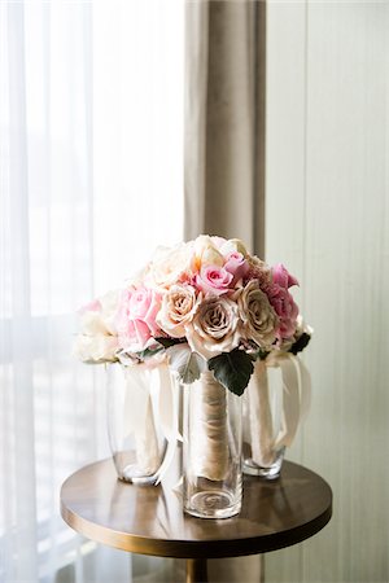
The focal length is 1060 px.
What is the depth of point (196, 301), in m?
1.595
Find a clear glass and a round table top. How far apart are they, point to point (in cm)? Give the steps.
Clear glass: pixel (212, 450), depth ≈ 168.3 cm
Round table top: pixel (186, 531), depth ≈ 162.3 cm
Gap across the image ≈ 12.3 cm
Depth gap = 168.3 - 162.3 = 6.0 cm
Straight-line distance = √(gap across the image² + depth gap²) = √(12.3² + 6.0²) = 13.7 cm
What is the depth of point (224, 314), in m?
1.587
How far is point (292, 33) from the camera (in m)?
2.172
